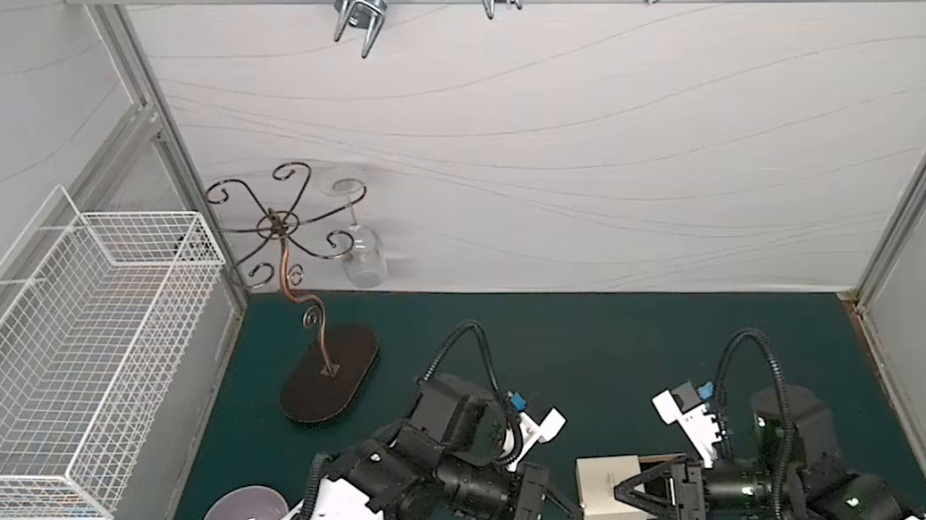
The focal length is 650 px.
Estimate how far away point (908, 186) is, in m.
1.098
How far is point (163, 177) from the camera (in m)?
1.013
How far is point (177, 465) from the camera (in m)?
1.045
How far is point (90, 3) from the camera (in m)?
0.830
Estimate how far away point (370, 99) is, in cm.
96.4
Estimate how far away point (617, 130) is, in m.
1.015
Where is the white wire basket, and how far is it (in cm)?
(37, 404), 69.2 cm
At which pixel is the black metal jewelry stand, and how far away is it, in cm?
(314, 395), 107.3 cm
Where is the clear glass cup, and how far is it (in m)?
(364, 263), 1.017 m
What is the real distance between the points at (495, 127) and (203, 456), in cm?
69.1
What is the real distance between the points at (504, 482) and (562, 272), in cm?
62.5
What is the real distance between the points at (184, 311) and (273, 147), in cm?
38.5
